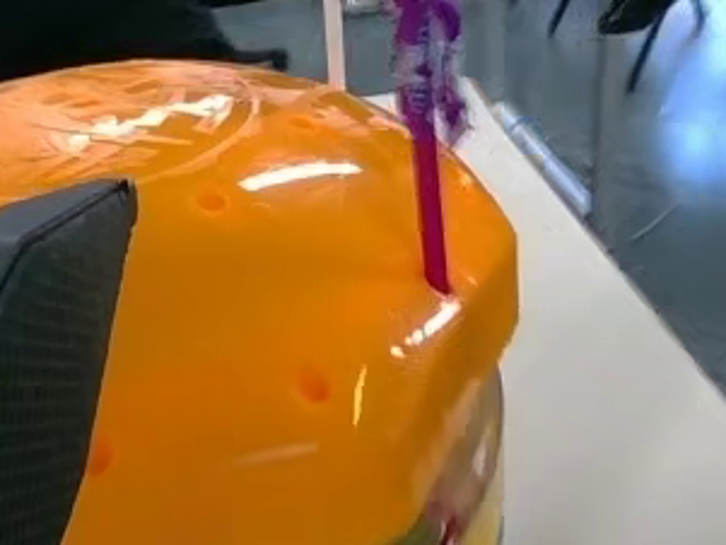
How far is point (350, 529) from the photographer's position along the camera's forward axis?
0.143 m

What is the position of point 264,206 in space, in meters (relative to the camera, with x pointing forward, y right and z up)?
(0.159, -0.016, 0.011)

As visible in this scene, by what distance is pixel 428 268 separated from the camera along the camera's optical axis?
16.0 cm

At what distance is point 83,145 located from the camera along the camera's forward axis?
172 millimetres

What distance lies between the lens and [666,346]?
445 millimetres

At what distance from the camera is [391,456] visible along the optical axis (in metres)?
0.142

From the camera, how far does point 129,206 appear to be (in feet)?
0.347

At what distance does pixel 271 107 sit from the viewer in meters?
0.190

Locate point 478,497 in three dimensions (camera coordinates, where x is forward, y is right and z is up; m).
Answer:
(0.179, 0.021, -0.041)

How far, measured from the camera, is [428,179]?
15.5 centimetres

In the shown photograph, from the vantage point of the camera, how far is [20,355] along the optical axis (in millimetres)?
74

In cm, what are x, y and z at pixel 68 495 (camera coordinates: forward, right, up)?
(8.7, -2.6, -1.9)
